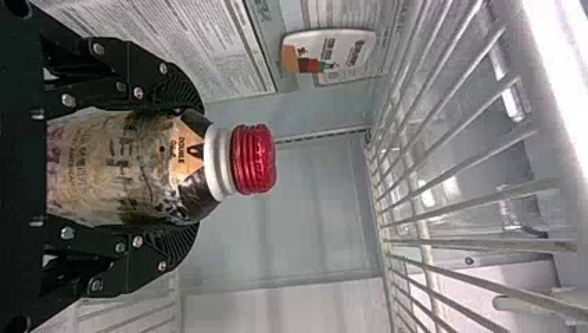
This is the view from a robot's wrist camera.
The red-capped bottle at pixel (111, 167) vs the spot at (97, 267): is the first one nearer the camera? no
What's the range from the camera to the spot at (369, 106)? 13.1 in
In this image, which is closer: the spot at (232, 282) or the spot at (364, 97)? the spot at (364, 97)
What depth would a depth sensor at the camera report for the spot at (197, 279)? 16.4 in
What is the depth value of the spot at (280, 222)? 16.6 in
